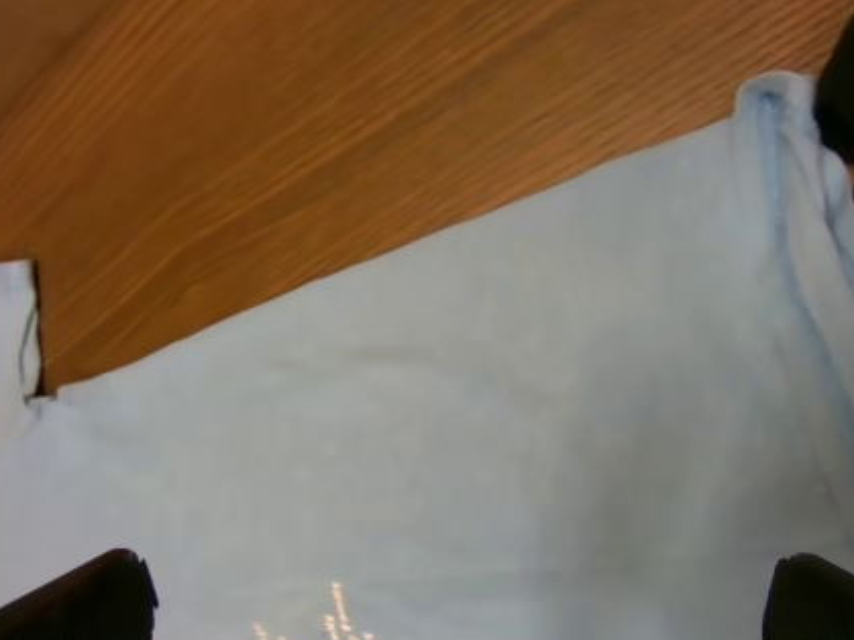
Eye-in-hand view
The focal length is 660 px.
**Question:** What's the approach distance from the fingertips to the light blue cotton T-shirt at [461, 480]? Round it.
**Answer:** Something like 15 cm.

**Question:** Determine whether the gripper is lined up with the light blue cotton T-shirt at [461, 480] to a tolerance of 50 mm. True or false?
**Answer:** false

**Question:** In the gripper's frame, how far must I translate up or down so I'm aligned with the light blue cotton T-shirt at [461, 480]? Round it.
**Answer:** Move the gripper 9 cm down.

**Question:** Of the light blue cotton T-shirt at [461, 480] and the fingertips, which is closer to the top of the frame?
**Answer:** The light blue cotton T-shirt at [461, 480] is nearer the top of the frame than the fingertips.

